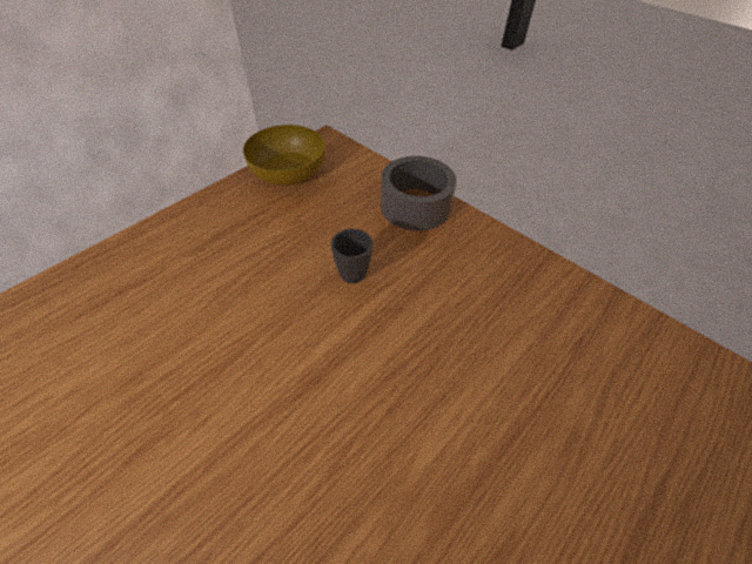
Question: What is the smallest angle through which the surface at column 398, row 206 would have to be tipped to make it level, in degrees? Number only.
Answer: 90

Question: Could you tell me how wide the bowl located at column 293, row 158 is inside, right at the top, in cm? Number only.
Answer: 11.2

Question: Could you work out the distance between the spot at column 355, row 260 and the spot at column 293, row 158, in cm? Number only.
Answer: 26.8

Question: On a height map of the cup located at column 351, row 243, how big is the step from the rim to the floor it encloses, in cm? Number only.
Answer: 4.6

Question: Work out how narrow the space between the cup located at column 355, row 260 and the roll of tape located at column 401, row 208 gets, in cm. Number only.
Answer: 7.6

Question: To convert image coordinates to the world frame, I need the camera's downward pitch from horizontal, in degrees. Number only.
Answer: 51

